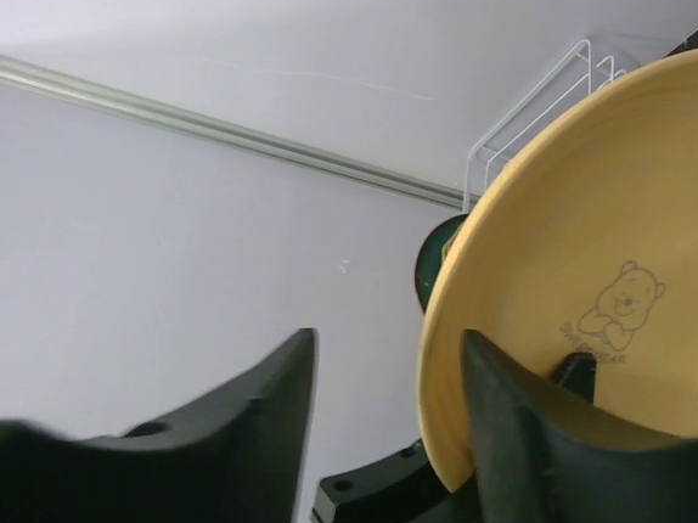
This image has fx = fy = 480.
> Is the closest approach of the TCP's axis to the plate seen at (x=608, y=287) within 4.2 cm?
no
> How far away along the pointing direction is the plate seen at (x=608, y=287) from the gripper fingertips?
0.041 m
